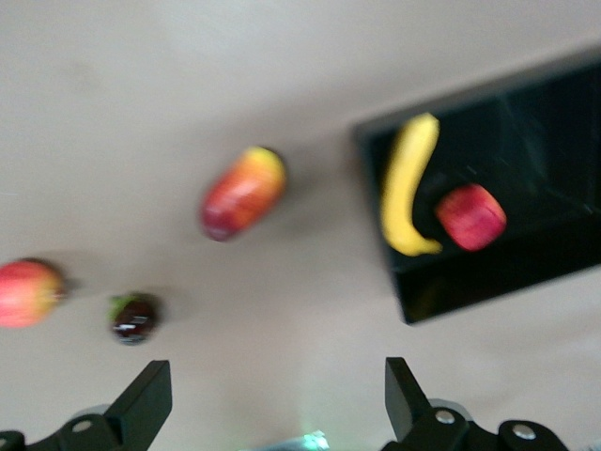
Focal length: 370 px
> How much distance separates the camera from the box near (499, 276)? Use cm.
46.0
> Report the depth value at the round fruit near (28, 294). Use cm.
41.9
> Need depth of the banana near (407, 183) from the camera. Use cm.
42.9
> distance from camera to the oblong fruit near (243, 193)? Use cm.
39.6
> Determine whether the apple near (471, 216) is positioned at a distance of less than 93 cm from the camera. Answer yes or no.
Yes
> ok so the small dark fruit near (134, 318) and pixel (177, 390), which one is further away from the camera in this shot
pixel (177, 390)
